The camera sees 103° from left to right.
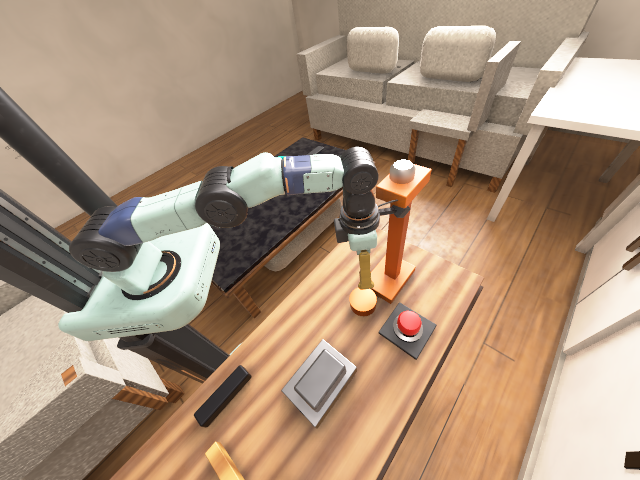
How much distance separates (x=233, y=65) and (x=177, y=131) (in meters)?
1.085

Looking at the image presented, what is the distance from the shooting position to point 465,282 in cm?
67.5

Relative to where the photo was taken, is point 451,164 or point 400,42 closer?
point 451,164

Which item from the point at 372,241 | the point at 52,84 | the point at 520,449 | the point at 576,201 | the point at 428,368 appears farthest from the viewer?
the point at 52,84

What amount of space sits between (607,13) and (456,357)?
8.824 feet

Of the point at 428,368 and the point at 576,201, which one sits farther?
the point at 576,201

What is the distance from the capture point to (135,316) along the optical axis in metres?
0.450

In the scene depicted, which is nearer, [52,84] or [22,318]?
[22,318]

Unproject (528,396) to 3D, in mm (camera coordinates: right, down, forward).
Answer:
(928, 697, 1123)

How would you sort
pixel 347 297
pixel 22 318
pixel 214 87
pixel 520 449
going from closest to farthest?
pixel 347 297 < pixel 520 449 < pixel 22 318 < pixel 214 87

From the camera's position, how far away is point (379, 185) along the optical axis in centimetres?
45.5

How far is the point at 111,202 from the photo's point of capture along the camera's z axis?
0.546m

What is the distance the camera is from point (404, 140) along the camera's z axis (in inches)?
85.74

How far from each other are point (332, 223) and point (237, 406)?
1.554 metres

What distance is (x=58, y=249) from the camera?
0.453 meters

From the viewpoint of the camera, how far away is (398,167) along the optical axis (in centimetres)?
44.0

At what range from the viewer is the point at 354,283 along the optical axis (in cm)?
72.2

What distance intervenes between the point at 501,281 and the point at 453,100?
1.318 m

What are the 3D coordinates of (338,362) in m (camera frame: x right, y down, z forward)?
(0.038, 0.253, 0.520)

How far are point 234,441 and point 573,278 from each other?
187.6cm

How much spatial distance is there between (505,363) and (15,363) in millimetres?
2095

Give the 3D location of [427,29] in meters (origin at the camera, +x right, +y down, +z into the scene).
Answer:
(0.903, -1.768, 2.118)

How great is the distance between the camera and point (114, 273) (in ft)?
1.421
